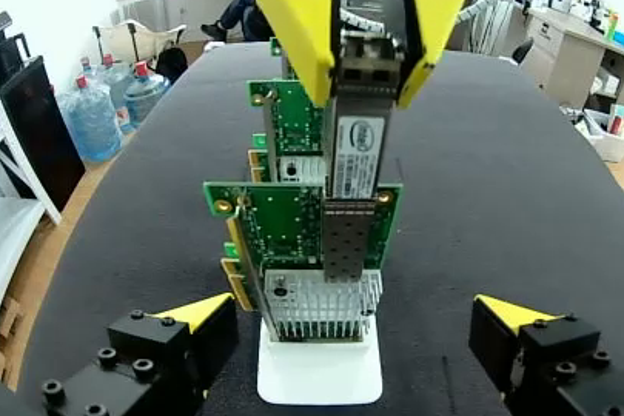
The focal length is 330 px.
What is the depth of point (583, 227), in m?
0.293
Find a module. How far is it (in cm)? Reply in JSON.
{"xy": [353, 148], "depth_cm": 8.2}
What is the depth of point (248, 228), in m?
0.112
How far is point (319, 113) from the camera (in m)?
0.168
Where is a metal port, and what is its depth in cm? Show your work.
Pixel: (345, 251)
Endpoints: (322, 237), (367, 239)
Apparent span = sqrt((367 - 322)^2 + (239 - 237)^2) = 45 px
Real span: about 1.4 cm
Distance = focal length * real span / apparent span = 330 * 1.4 / 45 = 10.3 cm
